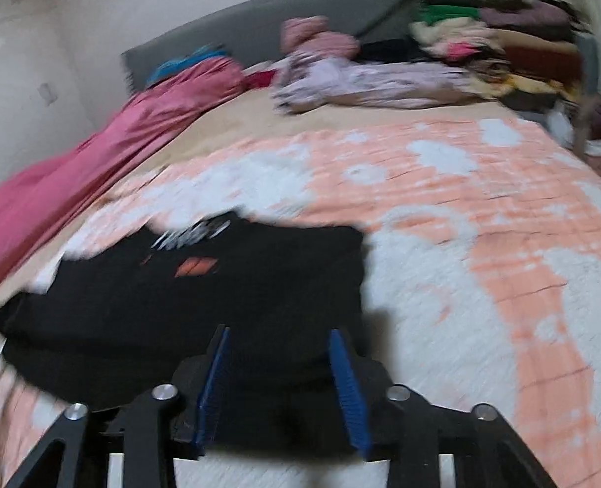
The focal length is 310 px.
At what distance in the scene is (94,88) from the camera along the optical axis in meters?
2.113

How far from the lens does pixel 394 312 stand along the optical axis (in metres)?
0.217

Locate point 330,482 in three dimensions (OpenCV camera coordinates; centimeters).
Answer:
(1.9, 13.0, 12.9)

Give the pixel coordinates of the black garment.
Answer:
(195, 300)

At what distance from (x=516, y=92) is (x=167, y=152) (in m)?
1.536

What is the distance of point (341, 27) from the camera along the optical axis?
5.042 ft

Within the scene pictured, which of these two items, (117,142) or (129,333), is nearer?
(129,333)

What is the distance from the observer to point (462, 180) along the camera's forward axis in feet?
1.129

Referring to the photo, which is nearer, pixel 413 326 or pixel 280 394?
pixel 280 394

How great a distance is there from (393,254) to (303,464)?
0.191 metres

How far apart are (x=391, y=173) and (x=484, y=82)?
48.30 inches

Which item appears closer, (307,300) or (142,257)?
(307,300)

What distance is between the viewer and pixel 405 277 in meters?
0.244

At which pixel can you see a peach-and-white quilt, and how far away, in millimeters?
(506,241), 243 millimeters

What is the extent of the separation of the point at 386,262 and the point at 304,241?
77mm

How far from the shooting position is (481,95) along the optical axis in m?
0.644

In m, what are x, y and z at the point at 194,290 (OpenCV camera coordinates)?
(-0.095, 0.042, 0.261)

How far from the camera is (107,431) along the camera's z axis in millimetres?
59

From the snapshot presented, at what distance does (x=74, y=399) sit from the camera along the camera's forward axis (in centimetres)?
18.7
